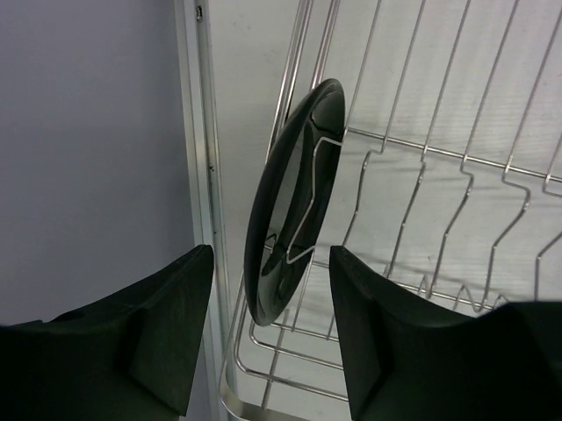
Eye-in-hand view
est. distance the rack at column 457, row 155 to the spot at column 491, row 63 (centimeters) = 7.1
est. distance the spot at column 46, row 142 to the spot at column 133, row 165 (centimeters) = 7.0
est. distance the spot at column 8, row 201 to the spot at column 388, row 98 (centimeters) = 25.0
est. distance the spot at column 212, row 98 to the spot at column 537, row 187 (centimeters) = 27.3
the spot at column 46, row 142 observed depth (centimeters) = 16.7
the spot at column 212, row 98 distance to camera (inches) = 11.4
